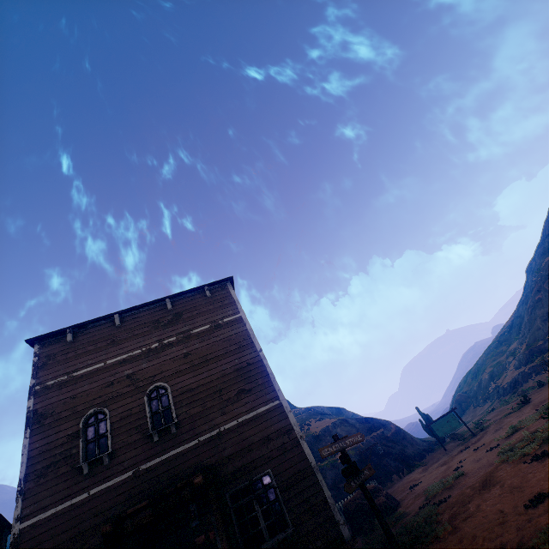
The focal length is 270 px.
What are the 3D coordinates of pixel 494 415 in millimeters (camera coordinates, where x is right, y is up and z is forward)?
(21354, -13695, 26641)

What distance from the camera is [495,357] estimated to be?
50500 millimetres

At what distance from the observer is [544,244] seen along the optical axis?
45594mm

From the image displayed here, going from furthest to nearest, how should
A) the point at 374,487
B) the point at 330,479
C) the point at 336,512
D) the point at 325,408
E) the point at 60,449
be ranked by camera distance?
1. the point at 325,408
2. the point at 330,479
3. the point at 374,487
4. the point at 60,449
5. the point at 336,512

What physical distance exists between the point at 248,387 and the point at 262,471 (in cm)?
258

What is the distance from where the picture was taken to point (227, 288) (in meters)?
13.2

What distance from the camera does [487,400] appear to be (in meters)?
40.7

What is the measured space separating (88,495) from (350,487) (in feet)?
24.6

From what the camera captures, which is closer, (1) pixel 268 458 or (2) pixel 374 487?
(1) pixel 268 458

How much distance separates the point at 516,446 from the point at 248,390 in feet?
36.6

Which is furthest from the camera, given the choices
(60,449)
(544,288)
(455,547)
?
(544,288)

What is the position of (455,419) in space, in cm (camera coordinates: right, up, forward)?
(1512, -1217, 2298)

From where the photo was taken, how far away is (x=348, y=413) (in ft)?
162

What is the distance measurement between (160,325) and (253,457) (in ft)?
20.6

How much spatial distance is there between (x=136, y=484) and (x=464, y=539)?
8.61 m

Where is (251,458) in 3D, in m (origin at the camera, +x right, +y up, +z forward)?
(-0.71, -5.72, 8.53)

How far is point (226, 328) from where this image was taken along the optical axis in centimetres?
1169

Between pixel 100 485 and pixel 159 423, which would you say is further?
pixel 159 423

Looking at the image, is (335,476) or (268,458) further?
(335,476)

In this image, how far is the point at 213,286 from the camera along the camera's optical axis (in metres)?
13.1

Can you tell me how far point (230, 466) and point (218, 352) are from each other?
3822 mm

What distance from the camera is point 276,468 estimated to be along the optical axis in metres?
8.39

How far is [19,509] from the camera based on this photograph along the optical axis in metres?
7.55
